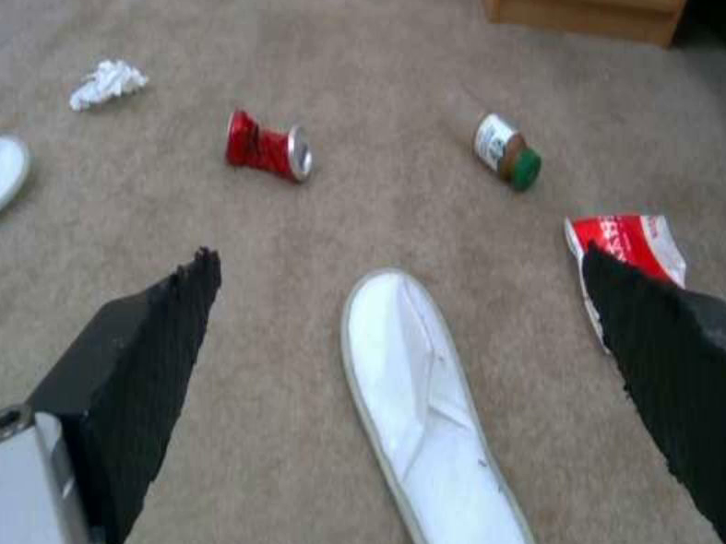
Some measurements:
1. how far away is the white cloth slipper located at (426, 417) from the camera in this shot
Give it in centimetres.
38.6cm.
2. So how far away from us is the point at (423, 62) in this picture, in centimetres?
84.3cm.
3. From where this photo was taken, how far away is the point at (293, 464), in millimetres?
379mm.
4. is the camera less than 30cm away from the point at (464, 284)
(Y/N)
N.
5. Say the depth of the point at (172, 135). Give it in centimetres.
64.6cm.
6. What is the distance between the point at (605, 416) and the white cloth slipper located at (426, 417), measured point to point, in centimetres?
18.2cm.
